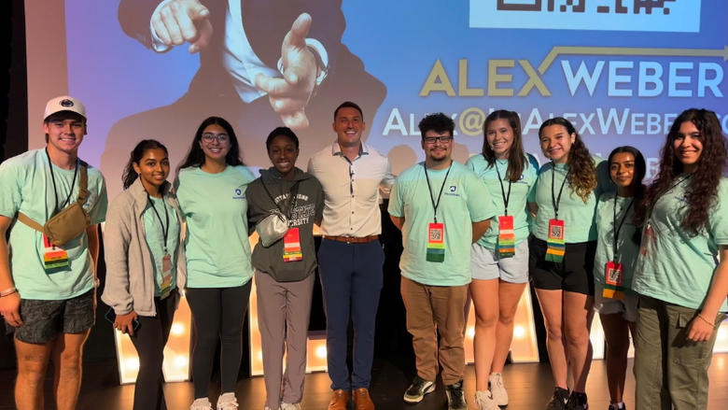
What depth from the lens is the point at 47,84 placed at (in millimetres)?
3799

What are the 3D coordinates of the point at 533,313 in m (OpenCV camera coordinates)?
(1.25, 0.80, 3.50)

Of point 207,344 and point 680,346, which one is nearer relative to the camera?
point 680,346

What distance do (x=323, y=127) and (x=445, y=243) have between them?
6.70ft

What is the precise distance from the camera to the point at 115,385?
313cm

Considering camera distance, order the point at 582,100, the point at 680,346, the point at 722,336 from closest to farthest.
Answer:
the point at 680,346 → the point at 722,336 → the point at 582,100

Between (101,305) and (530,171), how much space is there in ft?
10.4

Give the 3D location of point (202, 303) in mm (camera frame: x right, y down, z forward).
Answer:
(-785, 475, 2309)

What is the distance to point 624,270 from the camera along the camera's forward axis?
2283 millimetres

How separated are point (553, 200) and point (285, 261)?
4.63ft

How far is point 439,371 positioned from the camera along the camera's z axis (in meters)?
3.40

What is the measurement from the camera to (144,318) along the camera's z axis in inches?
82.7

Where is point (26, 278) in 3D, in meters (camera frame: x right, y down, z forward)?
(-1.43, 0.31, 2.01)

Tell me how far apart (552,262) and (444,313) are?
621 mm

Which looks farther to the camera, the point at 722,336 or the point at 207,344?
the point at 722,336

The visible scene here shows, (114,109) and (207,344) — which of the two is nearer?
(207,344)

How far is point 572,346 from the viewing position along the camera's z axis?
2529 mm

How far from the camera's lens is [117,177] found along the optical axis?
4023 mm

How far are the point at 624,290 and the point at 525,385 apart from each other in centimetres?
112

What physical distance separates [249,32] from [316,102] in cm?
80

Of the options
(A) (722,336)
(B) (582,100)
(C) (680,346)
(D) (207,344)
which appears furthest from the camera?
(B) (582,100)

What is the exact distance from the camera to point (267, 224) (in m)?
2.32

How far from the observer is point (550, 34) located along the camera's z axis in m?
4.24
